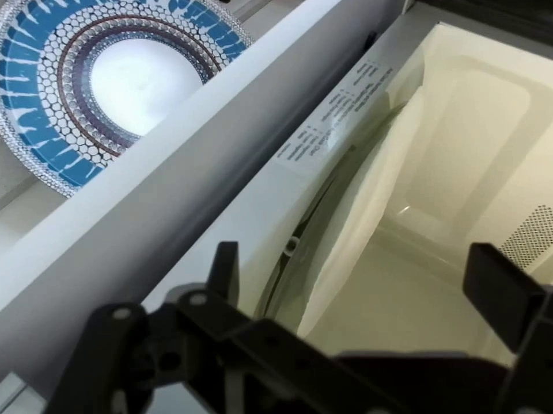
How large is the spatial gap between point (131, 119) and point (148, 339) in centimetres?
56.2

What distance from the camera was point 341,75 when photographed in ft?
1.113

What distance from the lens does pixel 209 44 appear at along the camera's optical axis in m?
0.707

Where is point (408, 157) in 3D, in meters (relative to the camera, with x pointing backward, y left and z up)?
(-0.483, -0.150, 0.057)

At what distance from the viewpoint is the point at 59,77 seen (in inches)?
23.16

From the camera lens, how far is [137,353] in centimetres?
10.3

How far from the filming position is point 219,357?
9.8 centimetres

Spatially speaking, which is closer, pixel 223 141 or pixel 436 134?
pixel 223 141

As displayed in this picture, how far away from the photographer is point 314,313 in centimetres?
38.9

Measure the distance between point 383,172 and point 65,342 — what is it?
0.995ft

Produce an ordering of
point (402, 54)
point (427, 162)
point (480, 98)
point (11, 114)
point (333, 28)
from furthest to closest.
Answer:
point (11, 114) > point (427, 162) > point (480, 98) > point (402, 54) > point (333, 28)

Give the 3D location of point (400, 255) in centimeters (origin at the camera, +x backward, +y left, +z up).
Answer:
(-57.3, -16.7, -6.6)

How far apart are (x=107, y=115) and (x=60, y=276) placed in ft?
1.608

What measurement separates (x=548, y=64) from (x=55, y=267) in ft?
1.184

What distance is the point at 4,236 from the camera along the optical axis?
1.908 ft

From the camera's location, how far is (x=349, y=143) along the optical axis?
0.283 m

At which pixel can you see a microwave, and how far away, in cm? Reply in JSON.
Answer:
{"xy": [487, 126], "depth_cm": 40.1}

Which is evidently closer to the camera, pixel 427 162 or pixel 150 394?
pixel 150 394
